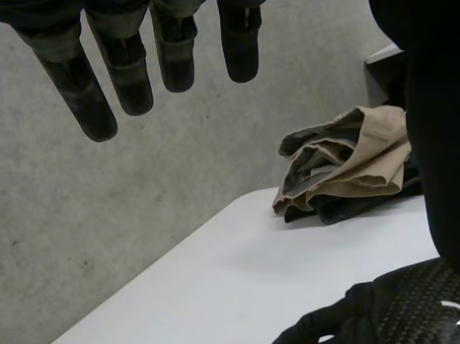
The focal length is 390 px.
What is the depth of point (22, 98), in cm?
62.2
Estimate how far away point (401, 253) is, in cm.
45.0
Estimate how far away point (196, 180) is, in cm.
89.0
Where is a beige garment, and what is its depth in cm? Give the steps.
Pixel: (351, 157)
Edge pixels: (331, 123), (346, 196)
Apparent size = sqrt((346 - 331)^2 + (196 - 123)^2) = 75 px
Physical size: about 11.1 cm
Depth = focal length * physical size / apparent size = 390 * 11.1 / 75 = 57.7 cm
